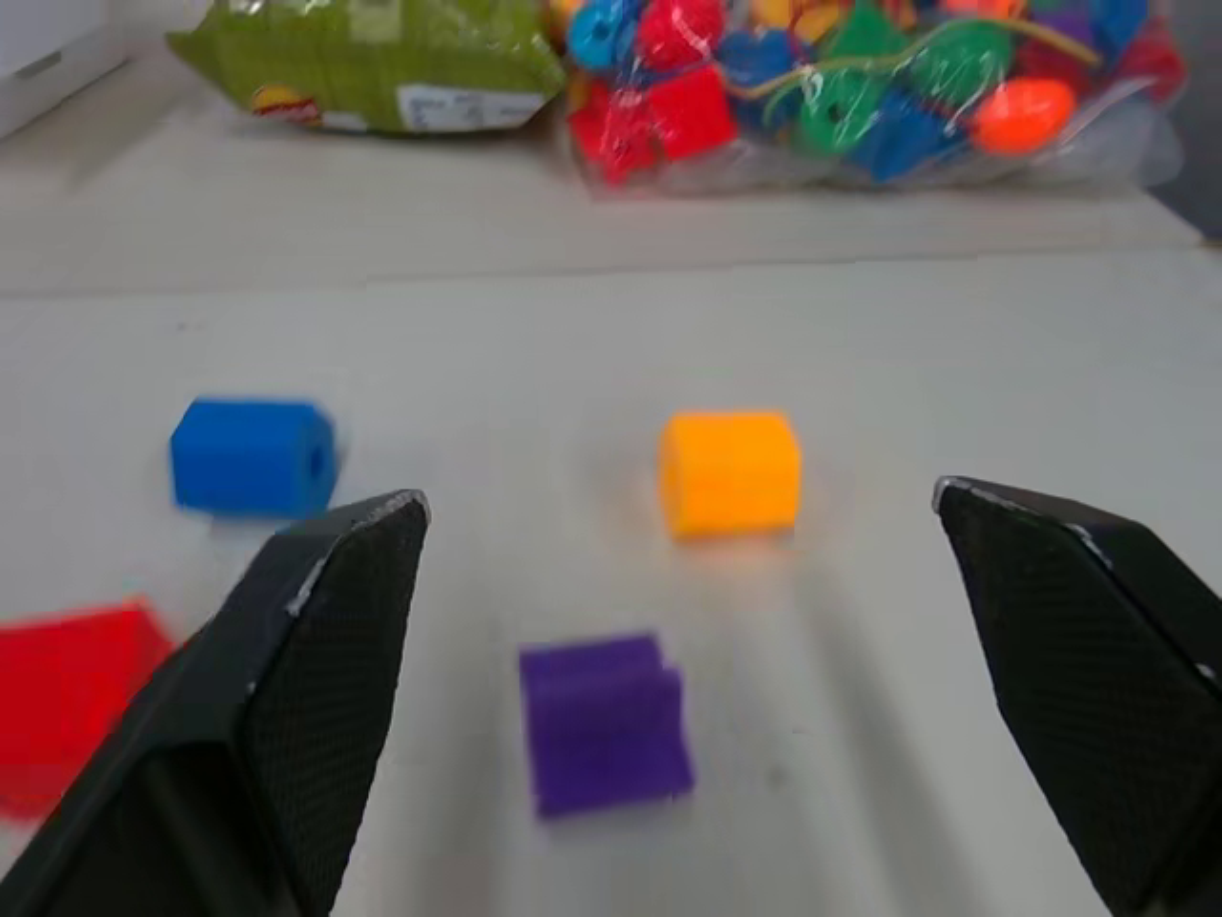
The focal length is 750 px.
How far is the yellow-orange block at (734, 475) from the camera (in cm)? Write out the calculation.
Real size ~ 3.6 cm
Edge pixels: (657, 475), (799, 475)
Size in pixels = 799 - 657 = 142 px
Depth = focal length * real size / size in pixels = 750 * 3.6 / 142 = 19.0 cm
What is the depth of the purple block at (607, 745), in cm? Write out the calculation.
Real size ~ 3.1 cm
Edge pixels: (595, 641), (615, 806)
Size in pixels = sqrt((615 - 595)**2 + (806 - 641)**2) = 166 px
Depth = focal length * real size / size in pixels = 750 * 3.1 / 166 = 14.0 cm
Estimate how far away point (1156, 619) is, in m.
0.063
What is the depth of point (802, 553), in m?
0.185
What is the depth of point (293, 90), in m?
0.355
